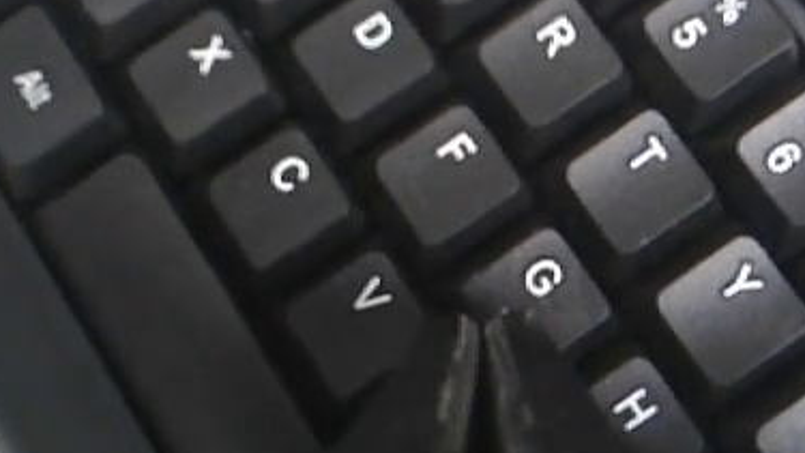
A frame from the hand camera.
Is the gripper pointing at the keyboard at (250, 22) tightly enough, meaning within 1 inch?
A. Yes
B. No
B.
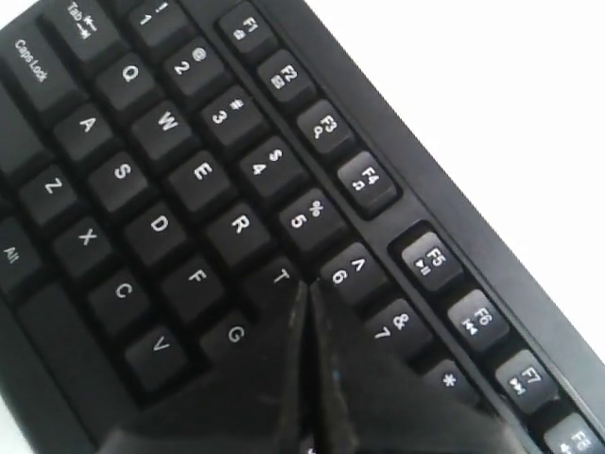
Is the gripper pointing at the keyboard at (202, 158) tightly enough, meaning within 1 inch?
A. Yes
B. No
B.
